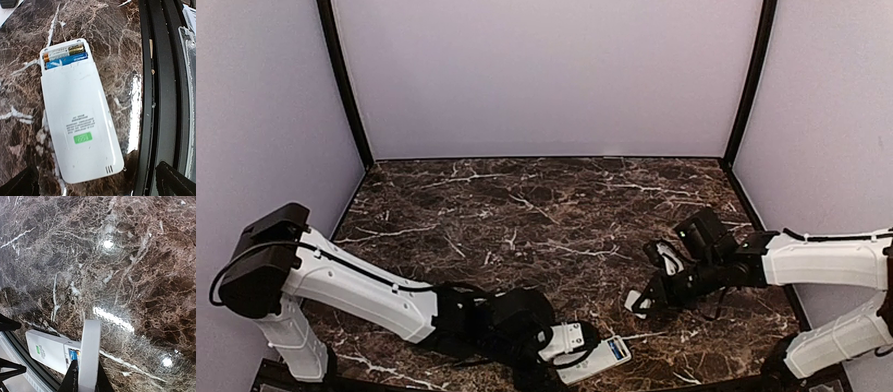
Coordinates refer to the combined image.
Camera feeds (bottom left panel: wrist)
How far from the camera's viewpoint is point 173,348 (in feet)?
0.363

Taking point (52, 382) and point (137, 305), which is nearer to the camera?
point (137, 305)

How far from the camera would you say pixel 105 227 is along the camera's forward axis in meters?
0.133

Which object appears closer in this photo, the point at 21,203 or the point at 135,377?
the point at 135,377

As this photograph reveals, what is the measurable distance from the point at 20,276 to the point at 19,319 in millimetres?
93

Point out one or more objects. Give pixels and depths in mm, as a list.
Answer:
- flat white panel [91,351]: 69 mm

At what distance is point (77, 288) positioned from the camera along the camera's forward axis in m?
0.162

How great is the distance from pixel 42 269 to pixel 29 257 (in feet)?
0.151

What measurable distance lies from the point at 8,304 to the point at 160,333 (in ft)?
1.048

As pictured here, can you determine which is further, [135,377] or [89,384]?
[135,377]

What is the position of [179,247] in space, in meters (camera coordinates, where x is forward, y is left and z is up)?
(0.100, -0.068, 0.038)

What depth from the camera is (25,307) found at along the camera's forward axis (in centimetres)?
23.7

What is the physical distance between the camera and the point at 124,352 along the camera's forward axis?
0.456 feet

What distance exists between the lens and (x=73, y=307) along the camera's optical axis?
16.9 centimetres

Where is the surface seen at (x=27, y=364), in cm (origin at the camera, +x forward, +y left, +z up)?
(27.4, 16.4, -16.9)

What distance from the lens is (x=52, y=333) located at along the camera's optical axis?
0.200 m

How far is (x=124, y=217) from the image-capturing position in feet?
0.397

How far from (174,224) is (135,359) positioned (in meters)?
0.134
